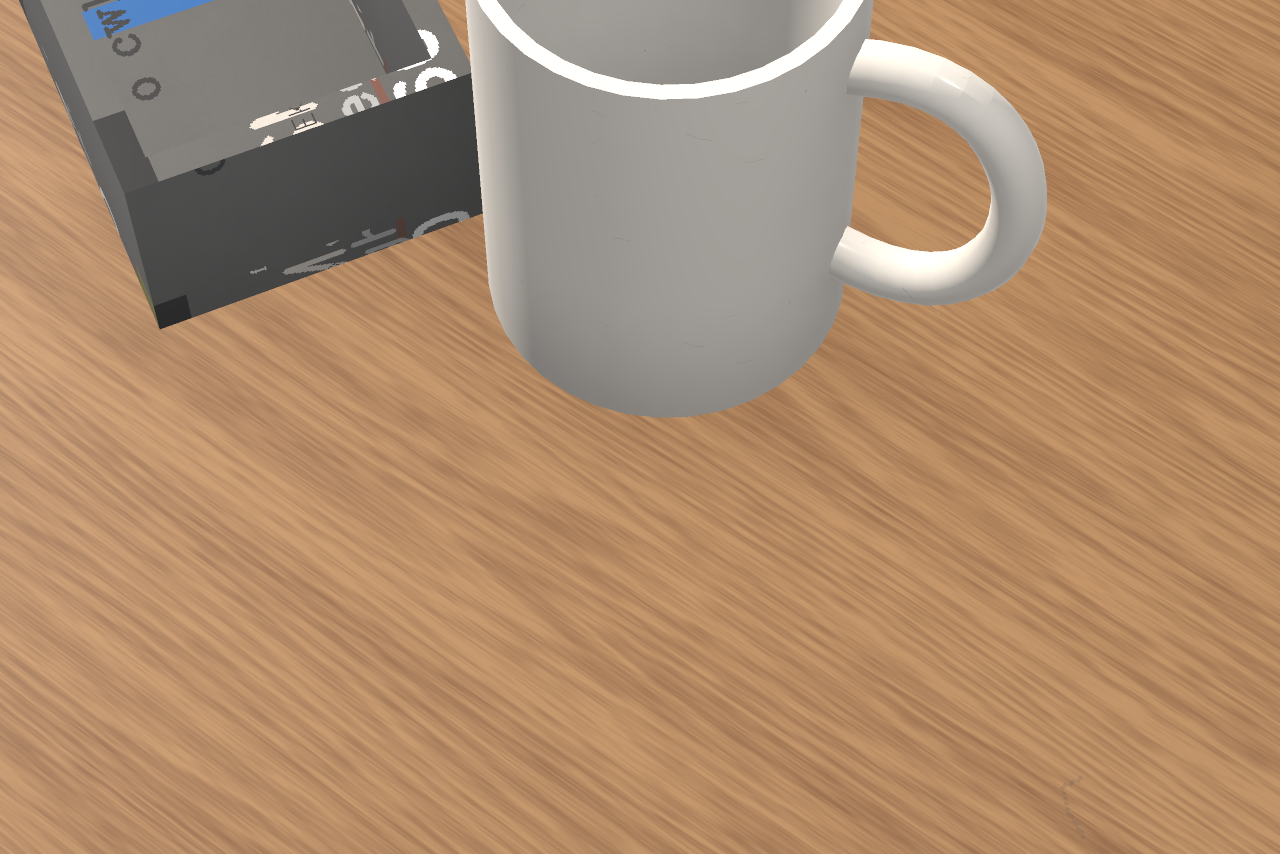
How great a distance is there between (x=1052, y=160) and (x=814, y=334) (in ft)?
0.226

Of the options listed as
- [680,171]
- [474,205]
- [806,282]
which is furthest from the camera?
[474,205]

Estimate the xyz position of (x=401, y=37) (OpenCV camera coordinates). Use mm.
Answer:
(-46, -76, 568)

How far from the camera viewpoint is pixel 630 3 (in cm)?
55.7

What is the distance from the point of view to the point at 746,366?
1.800ft

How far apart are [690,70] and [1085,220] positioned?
8.4 cm

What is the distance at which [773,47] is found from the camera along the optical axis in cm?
55.8

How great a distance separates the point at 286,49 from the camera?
0.601 meters

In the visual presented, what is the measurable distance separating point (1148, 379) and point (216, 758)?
191mm

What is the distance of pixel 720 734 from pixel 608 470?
0.193 feet

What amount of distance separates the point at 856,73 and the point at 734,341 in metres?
0.065

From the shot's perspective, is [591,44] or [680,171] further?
[591,44]

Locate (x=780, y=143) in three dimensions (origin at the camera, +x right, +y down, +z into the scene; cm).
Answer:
(2.4, -4.8, 49.3)

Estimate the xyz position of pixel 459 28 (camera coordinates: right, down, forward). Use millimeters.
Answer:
(-38, -83, 608)

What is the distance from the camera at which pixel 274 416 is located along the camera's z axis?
1.833 feet

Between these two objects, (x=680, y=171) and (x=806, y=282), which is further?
(x=806, y=282)

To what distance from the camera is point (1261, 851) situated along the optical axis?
1.679 feet

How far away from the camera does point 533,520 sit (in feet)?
1.793

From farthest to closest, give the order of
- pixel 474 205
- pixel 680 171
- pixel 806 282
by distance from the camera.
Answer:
pixel 474 205 > pixel 806 282 > pixel 680 171

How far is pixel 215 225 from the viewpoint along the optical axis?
54.9 cm

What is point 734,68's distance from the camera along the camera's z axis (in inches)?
22.45

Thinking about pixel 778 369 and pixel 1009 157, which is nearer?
pixel 1009 157

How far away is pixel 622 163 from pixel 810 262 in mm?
57
